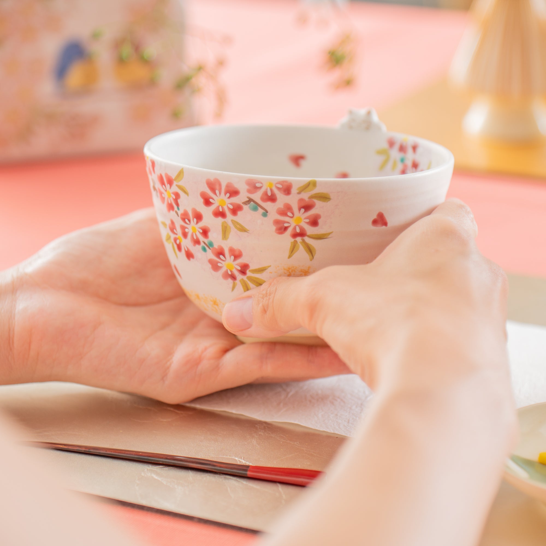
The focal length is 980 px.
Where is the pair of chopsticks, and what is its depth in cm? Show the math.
Pixel: (189, 463)
Edge pixels: (25, 441), (320, 474)
Size in the image = √((320 − 25)² + (474 − 441)²) = 297 px
Real size ≈ 10.9 cm
Depth = focal length × real size ÷ size in the image = 980 × 10.9 ÷ 297 = 36.0 cm
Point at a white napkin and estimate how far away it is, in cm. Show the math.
Pixel: (354, 394)
Edge pixels: (190, 405), (545, 361)
Size in the image = √((545 − 190)² + (405 − 361)²) = 358 px
Real size ≈ 15.0 cm
Depth = focal length × real size ÷ size in the image = 980 × 15.0 ÷ 358 = 41.1 cm
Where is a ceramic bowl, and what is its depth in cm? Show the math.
Pixel: (286, 198)
Edge pixels: (159, 220), (452, 168)
Size in the image = √((452 − 159)² + (220 − 168)²) = 298 px
Real size ≈ 11.6 cm
Depth = focal length × real size ÷ size in the image = 980 × 11.6 ÷ 298 = 38.1 cm
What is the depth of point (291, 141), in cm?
45.8
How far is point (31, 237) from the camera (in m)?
0.600
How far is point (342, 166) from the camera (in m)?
0.454
